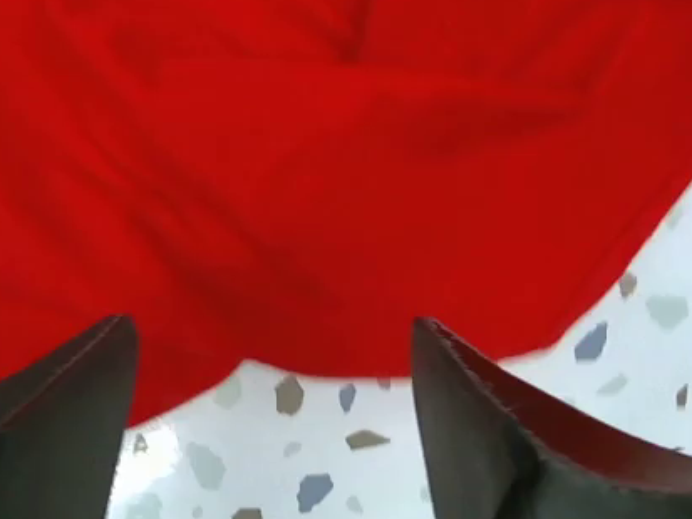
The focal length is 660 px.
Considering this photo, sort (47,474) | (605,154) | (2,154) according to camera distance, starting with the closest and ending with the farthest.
1. (47,474)
2. (2,154)
3. (605,154)

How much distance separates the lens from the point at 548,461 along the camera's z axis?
0.073 m

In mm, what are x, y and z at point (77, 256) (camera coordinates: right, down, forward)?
(-105, -1, 250)

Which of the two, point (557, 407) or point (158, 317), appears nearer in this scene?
point (557, 407)

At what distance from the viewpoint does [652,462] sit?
72mm

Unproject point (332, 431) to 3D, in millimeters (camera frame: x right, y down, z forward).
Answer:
(-6, 71, 277)

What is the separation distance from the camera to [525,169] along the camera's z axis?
10.88 inches

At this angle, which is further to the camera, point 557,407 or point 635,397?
point 635,397

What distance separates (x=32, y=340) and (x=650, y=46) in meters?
0.283

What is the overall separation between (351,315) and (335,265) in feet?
0.071

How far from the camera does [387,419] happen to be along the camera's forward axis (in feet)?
0.918

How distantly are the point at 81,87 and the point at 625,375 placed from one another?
0.850 ft

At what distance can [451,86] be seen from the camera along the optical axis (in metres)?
0.258

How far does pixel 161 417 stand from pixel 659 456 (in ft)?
0.728

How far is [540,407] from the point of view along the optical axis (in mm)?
95

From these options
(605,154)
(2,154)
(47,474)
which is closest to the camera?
(47,474)

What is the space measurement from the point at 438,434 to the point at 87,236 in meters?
0.180

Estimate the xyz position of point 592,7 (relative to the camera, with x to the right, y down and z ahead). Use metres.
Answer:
(0.103, -0.106, 0.273)

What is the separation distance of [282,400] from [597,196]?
0.158 meters

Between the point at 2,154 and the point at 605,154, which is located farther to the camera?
the point at 605,154

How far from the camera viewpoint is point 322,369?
271mm

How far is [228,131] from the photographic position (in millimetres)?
256

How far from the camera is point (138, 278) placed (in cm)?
25.3
